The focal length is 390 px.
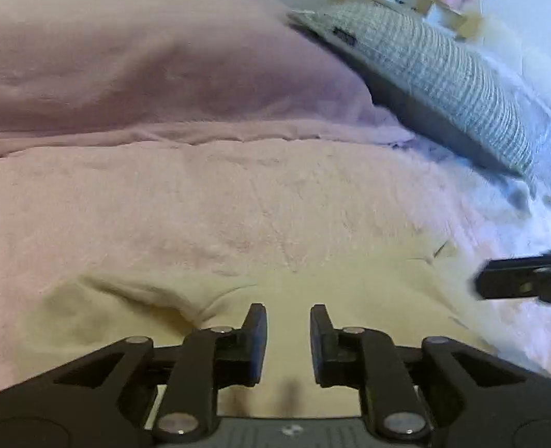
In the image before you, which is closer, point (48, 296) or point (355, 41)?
point (48, 296)

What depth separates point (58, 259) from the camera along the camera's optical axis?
23.1 cm

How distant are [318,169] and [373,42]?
196 millimetres

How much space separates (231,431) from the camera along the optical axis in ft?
0.20

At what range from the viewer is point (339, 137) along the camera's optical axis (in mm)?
455

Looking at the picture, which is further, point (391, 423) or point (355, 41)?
point (355, 41)

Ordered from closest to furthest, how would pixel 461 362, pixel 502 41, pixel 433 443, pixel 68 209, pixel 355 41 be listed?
1. pixel 433 443
2. pixel 461 362
3. pixel 68 209
4. pixel 355 41
5. pixel 502 41

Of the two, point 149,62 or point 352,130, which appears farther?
point 352,130

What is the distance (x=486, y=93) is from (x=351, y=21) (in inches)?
8.41

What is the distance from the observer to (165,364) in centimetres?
9.0

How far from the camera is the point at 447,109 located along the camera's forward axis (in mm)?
457

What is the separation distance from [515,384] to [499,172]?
51.0 cm

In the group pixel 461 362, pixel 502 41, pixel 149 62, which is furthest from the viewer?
pixel 502 41

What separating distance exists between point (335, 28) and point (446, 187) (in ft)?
0.80

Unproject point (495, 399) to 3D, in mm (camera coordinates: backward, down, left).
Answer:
(-60, 34, -42)

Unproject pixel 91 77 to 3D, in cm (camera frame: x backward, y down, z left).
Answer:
(-30.4, -13.2, 16.7)

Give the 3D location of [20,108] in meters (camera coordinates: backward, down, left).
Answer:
(-0.274, -0.102, 0.223)

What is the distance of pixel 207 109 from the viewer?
38.2 centimetres

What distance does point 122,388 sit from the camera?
0.07 metres

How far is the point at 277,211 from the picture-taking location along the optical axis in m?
0.33

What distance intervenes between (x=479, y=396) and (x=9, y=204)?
309 mm

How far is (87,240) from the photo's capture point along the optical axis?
24.9 cm

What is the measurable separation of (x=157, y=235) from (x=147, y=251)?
0.02 m
